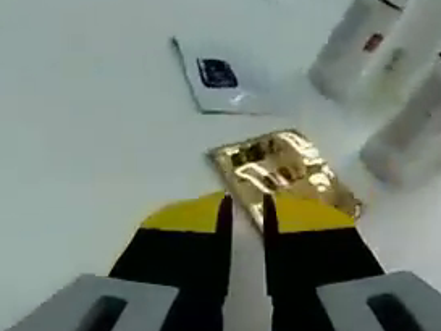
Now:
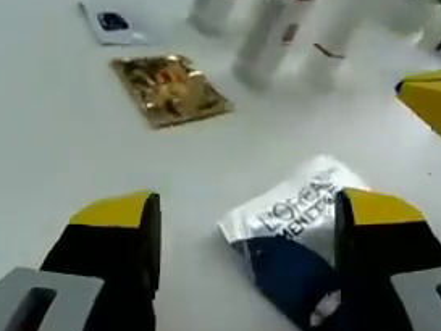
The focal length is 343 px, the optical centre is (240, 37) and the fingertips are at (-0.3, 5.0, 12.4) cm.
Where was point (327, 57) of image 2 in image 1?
out of view
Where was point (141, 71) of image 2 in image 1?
[251, 163]
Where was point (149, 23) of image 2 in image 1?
[259, 76]
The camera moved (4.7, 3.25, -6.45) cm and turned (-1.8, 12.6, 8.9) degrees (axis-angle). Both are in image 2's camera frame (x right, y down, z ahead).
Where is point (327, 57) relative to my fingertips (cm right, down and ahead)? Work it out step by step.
In image 1: out of view, so can't triangulate
Estimated depth ≈ 31.9 cm
Right of the camera = (x − centre x) × depth / focal length = (327 − 240) × 31.9 / 343 = 8.1 cm
Down from the camera = (y − centre y) × depth / focal length = (57 − 37) × 31.9 / 343 = 1.9 cm
Offset = (right, down, depth) − fingertips = (8.1, 1.9, 31.9) − (-0.3, 5.0, 12.4) = (8.4, -3.1, 19.5) cm
If I closed now, would that point be between the fingertips? no
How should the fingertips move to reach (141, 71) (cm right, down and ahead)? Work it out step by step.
In image 1: (251, 163)
Lens distortion: small
Without the rotation = (251, 163) rotated by (1.8, -12.6, -8.9) degrees = (194, 155)
Parallax in y = 155 − 71 = 84 px
Pixels from centre = 155 − 37 = 118 px
Depth = (focal length × move down − pixels from centre × move ahead) / parallax = (343 × 3.25 − 118 × (-6.45)) / 84 = (1114.75 − (-761.1)) / 84 = 1875.85 / 84 = 22.3 cm
Right of the camera ≈ -6.7 cm
Down from the camera ≈ 2.3 cm
Offset = (right, down, depth) − fingertips = (-6.7, 2.3, 22.3) − (-0.3, 5.0, 12.4) = (-6.4, -2.7, 9.9) cm
If I closed now, would that point be between the fingertips? no
